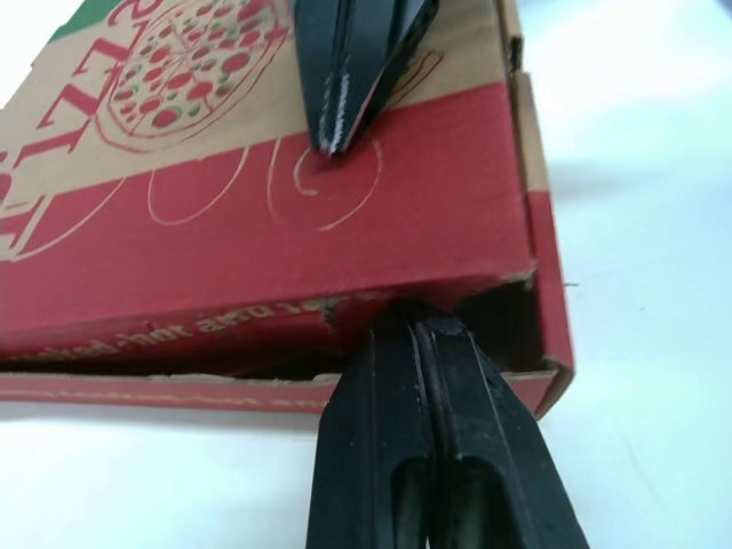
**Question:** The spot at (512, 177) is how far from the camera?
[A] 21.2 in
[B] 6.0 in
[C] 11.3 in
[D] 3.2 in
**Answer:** [D] 3.2 in

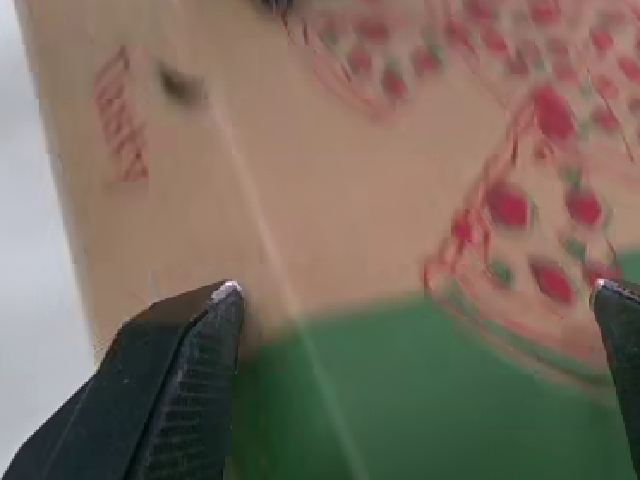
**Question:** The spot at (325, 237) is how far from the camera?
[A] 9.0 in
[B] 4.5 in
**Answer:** [B] 4.5 in

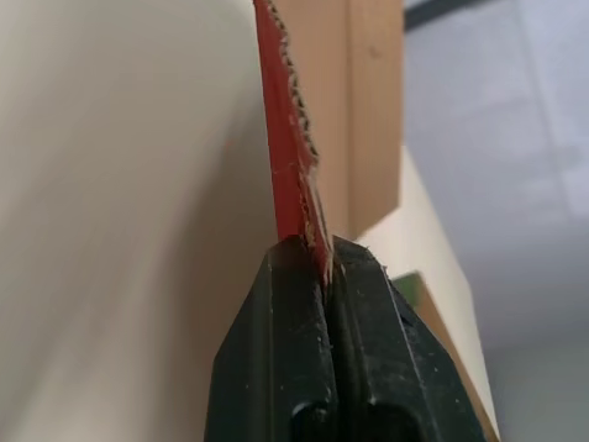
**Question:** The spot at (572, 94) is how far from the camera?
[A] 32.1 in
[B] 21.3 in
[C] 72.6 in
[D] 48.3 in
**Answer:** [A] 32.1 in

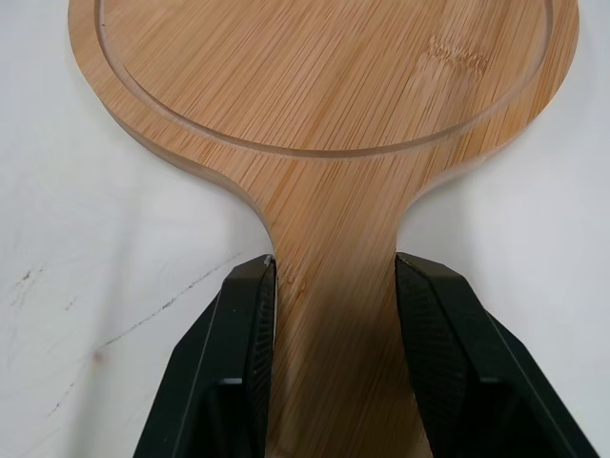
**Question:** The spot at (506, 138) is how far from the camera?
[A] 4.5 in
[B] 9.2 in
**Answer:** [A] 4.5 in

